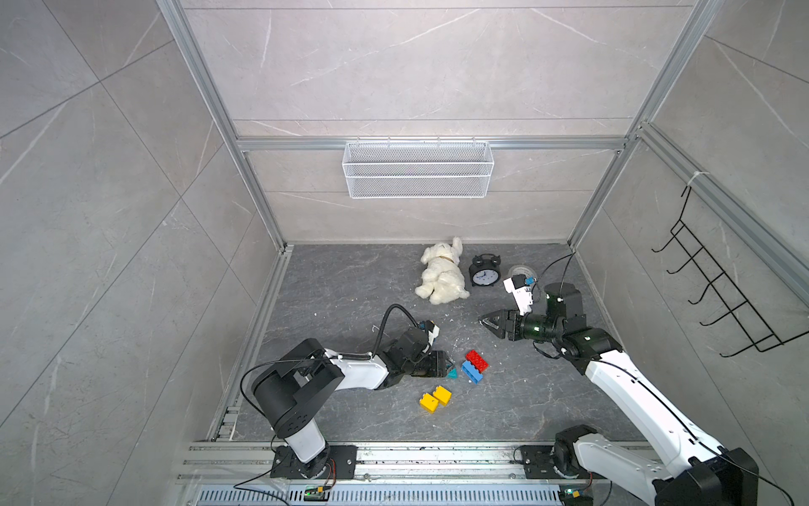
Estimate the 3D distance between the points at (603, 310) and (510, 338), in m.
0.63
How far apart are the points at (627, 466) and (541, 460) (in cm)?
26.6
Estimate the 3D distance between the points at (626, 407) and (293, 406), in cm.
51.6
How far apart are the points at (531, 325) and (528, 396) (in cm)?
30.8
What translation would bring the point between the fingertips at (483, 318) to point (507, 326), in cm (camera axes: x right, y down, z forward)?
3.7, 0.5, -7.9
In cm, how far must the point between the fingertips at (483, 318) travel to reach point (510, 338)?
10.9
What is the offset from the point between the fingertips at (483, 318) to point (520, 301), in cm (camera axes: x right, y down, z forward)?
6.9, -5.0, -6.9
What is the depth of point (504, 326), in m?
0.68
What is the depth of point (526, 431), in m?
0.80
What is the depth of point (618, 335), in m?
1.03
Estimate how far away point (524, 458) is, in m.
0.75
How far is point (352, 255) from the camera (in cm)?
119.8
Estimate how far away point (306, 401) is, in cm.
45.8
